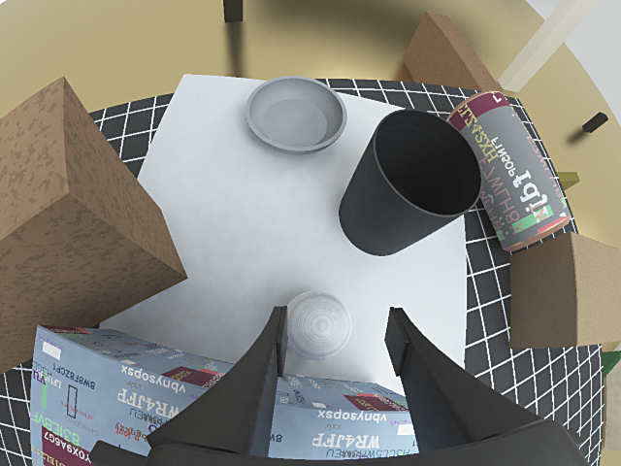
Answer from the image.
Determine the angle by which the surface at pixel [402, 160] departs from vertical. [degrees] 2°.
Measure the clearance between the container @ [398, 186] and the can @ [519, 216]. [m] 0.05m.
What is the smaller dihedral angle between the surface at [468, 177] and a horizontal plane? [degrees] 90°.
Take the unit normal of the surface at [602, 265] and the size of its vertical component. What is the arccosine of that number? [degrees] 0°.
